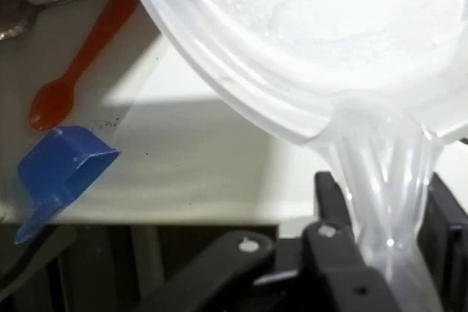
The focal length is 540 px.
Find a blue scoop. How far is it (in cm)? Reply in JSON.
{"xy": [69, 157], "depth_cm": 46.9}
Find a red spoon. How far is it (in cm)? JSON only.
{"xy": [53, 102], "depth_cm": 51.2}
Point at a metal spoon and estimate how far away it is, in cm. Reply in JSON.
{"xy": [1, 15], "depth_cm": 49.0}
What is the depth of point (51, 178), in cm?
47.4
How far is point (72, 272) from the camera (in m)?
1.391
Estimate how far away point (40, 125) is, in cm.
51.1
